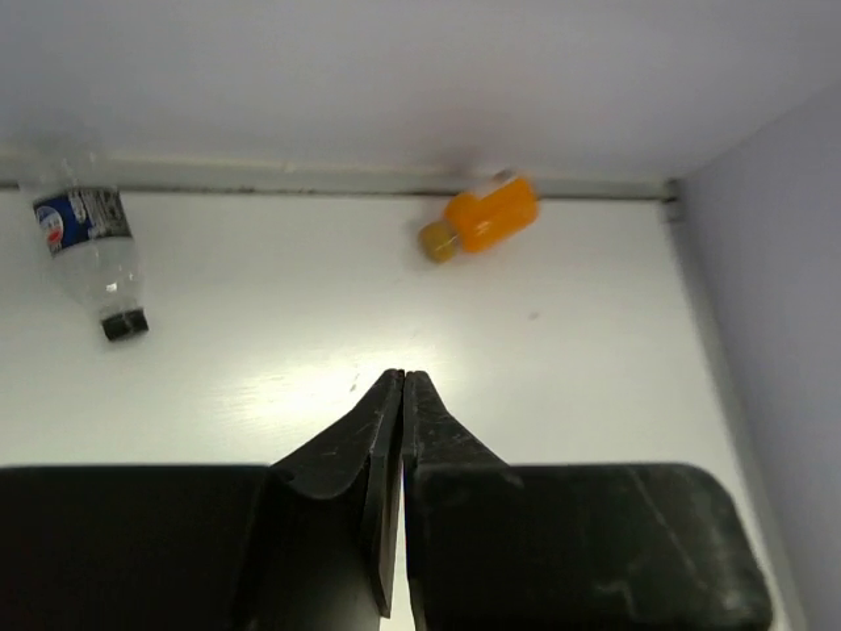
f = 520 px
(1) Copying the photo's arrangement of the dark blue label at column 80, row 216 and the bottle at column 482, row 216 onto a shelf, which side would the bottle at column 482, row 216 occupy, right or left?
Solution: right
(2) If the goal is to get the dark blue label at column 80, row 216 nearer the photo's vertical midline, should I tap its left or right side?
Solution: left
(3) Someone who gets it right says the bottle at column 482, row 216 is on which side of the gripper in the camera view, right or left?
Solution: right
